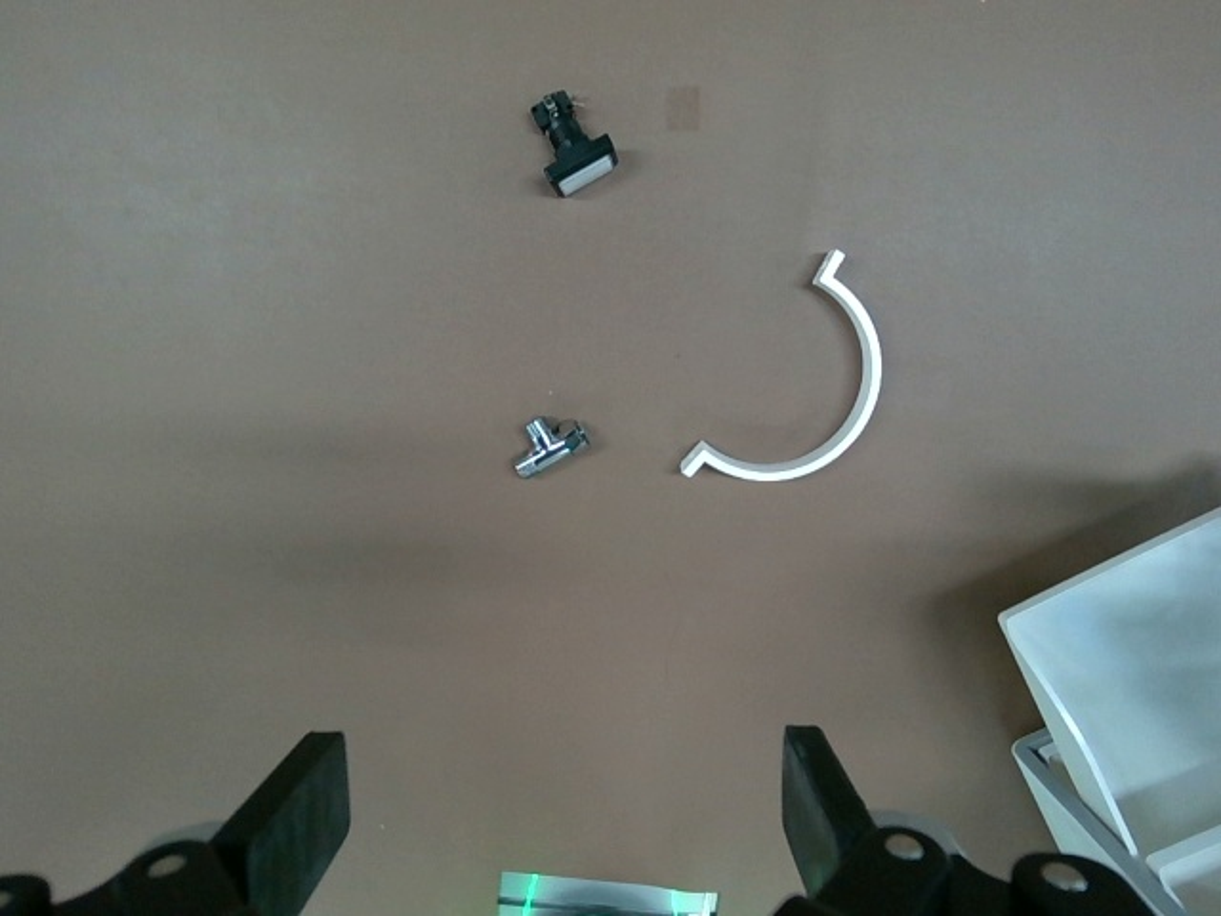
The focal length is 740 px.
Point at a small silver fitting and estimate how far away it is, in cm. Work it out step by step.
Location: (561, 439)
Edges: (535, 418), (556, 461)
Apparent size = sqrt((556 - 535)^2 + (461 - 418)^2) = 48 px
Real size ≈ 3.6 cm
Distance from the camera = focal length * real size / apparent size = 740 * 3.6 / 48 = 55.5 cm
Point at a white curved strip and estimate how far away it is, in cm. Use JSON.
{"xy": [701, 457], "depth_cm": 55.0}
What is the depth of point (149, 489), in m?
0.589
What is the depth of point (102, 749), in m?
0.640
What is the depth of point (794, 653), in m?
0.602
